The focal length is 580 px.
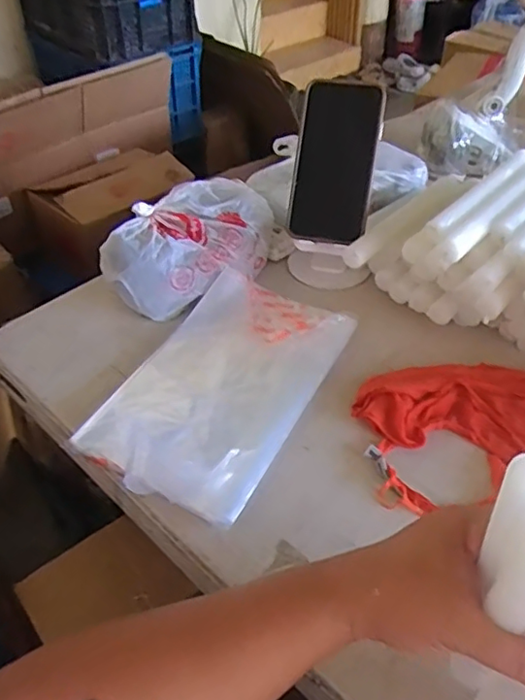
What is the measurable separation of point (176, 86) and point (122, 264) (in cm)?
169.9

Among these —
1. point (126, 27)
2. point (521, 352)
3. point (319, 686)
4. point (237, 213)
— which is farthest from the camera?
point (126, 27)

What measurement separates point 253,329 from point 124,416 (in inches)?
6.21

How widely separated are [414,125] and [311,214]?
1.553 ft

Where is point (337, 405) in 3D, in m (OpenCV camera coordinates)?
(0.066, 0.049, 0.519)

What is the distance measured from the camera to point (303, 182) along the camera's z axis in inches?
24.53

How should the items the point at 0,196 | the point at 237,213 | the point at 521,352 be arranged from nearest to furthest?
the point at 521,352 < the point at 237,213 < the point at 0,196

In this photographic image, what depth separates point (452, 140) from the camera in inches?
32.78

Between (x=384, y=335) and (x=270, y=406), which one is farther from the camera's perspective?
(x=384, y=335)

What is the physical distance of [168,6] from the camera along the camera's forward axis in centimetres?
196.0

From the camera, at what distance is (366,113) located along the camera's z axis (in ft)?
1.955

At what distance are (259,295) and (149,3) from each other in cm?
172.7

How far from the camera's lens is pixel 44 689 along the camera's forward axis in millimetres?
291

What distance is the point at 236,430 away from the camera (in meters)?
0.491

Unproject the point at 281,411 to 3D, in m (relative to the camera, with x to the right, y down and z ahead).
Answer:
(0.017, 0.054, 0.515)

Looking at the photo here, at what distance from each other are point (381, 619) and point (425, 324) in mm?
379

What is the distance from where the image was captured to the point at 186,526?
43.9 centimetres

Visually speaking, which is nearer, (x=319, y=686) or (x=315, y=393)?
(x=319, y=686)

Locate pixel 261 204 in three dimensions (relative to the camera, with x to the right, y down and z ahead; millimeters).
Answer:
(-1, -164, 661)

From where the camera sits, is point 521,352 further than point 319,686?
Yes

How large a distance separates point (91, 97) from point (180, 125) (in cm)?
39.4

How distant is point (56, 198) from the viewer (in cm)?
161.1

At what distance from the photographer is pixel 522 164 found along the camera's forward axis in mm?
618
